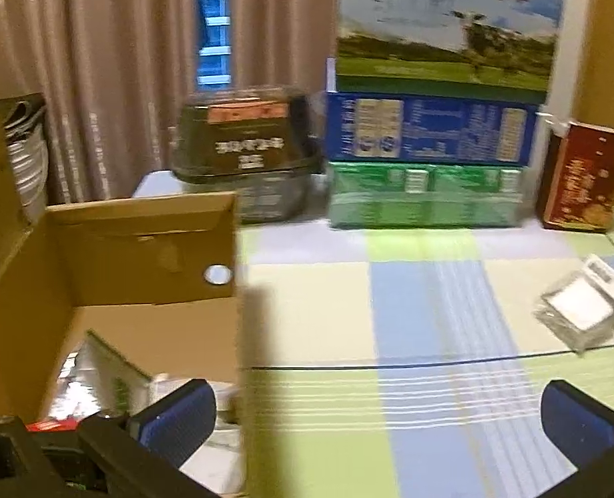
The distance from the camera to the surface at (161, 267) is 51.7 centimeters.
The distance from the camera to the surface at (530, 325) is 50.2 centimeters.
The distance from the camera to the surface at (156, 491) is 6.9 centimeters.
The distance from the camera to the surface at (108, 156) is 165.1 centimeters.
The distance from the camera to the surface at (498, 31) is 52.4 centimeters.
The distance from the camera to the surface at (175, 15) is 143.6 centimeters.
